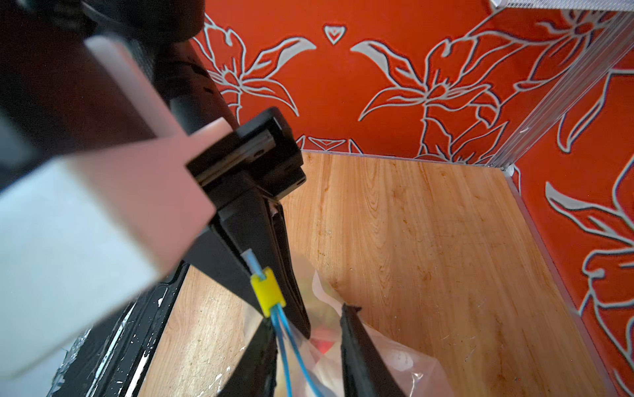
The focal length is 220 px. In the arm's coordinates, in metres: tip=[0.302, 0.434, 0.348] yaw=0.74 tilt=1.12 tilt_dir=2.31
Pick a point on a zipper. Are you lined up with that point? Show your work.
Zipper: at (280, 330)
Going straight down, the gripper lands at: (306, 329)
Error right in the image ≈ -0.010 m
Error up in the image ≈ -0.005 m
Image right, in the arm's axes = (cos(yaw), sin(yaw)) = (cos(0.74), sin(0.74)) = (0.738, 0.674)
Image up, in the arm's axes = (-sin(yaw), cos(yaw)) = (-0.674, 0.738)
Move = error right * image right + error up * image up = -0.010 * (0.738, 0.674) + (-0.005) * (-0.674, 0.738) = (-0.004, -0.010) m
Goal = tip + move = (0.302, 0.434) + (-0.004, -0.010) = (0.298, 0.424) m
Distance to move = sqrt((-0.004)^2 + (-0.010)^2) = 0.011 m
Lined up (within 0.02 m)? 0.011 < 0.02, so yes
